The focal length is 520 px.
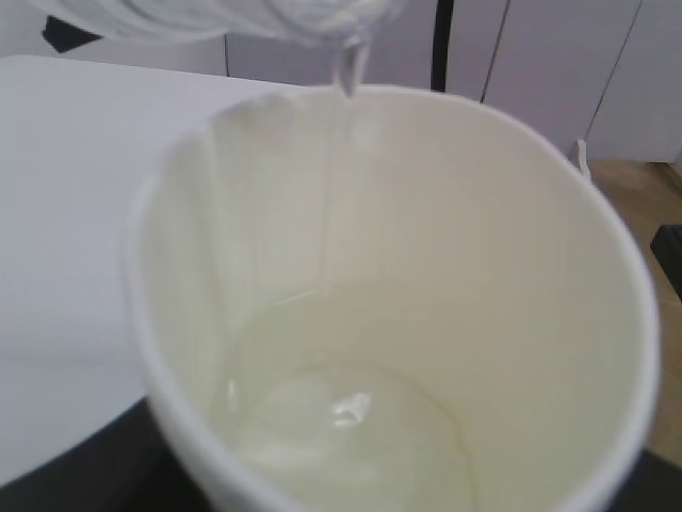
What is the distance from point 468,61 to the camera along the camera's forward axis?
1.616 m

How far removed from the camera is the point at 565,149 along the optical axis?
1915mm

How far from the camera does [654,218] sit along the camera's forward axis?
5.984ft

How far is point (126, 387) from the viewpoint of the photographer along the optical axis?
31.2 cm

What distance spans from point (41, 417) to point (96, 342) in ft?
0.180

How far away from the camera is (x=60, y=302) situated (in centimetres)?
35.9

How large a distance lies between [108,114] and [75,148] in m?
0.075

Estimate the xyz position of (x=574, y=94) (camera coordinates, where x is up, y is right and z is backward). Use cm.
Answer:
(48.0, 77.7, -175.9)

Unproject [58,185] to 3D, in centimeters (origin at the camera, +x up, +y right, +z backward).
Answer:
(4.7, -24.7, -46.2)

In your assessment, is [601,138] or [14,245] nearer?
[14,245]

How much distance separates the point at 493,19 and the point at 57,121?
1332mm

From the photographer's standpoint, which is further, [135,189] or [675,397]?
[675,397]

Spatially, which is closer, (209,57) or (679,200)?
(209,57)

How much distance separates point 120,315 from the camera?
35.4cm

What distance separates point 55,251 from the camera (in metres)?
0.397

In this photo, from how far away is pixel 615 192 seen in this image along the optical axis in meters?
1.927

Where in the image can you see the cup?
(405, 321)

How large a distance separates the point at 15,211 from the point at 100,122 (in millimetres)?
158
